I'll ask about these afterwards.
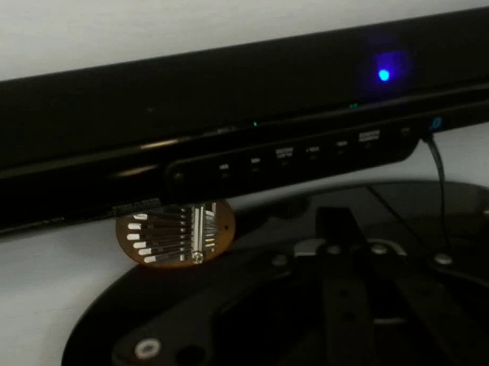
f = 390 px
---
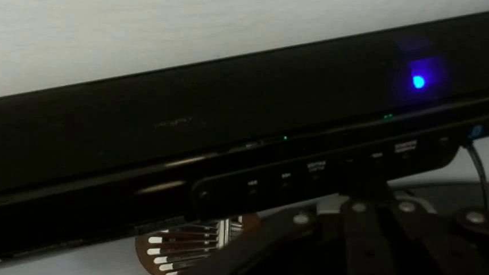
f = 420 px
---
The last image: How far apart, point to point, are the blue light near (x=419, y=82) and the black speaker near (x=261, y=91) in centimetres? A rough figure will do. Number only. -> 7
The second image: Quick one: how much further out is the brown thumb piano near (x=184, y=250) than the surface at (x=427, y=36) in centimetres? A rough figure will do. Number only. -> 5
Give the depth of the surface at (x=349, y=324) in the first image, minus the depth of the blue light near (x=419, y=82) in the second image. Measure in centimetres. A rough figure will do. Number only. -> -8
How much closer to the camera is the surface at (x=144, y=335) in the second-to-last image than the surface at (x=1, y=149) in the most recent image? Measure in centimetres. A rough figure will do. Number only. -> 7
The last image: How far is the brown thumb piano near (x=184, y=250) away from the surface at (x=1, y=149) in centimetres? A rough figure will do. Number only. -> 11
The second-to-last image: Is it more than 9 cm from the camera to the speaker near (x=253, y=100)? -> Yes.
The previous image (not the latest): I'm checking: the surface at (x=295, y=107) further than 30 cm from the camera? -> No.
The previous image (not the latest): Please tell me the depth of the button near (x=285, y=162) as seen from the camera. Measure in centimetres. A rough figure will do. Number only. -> 16
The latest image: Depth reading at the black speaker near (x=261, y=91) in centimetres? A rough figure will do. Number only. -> 17
